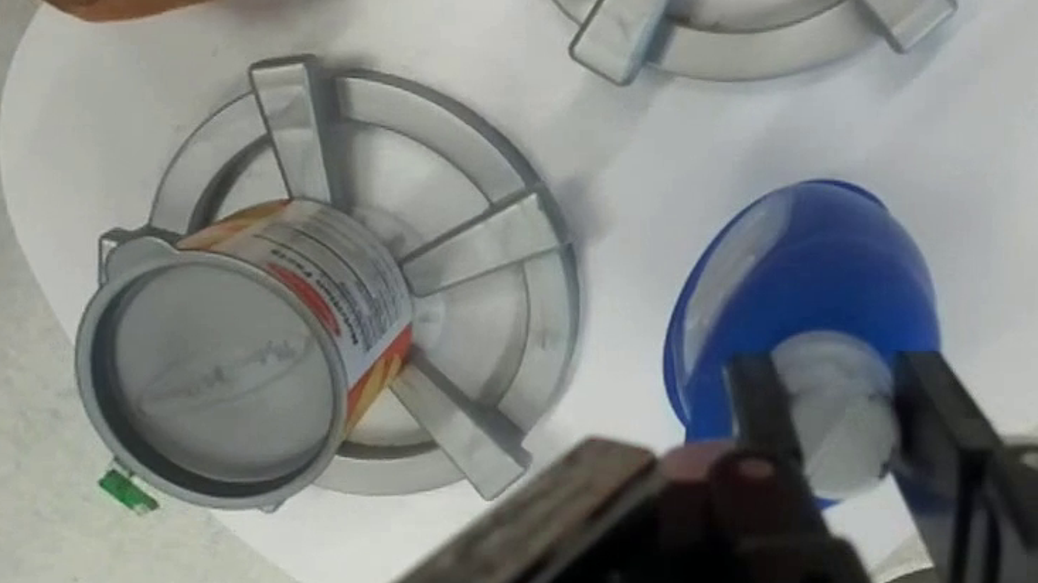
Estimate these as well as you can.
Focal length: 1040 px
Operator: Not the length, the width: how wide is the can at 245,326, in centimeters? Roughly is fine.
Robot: ~7 centimeters.
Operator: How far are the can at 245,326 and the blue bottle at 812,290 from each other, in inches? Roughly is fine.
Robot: ~5 inches.
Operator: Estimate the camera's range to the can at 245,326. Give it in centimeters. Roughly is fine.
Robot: ~24 centimeters.
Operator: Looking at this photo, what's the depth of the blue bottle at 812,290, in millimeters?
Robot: ~198 millimeters.
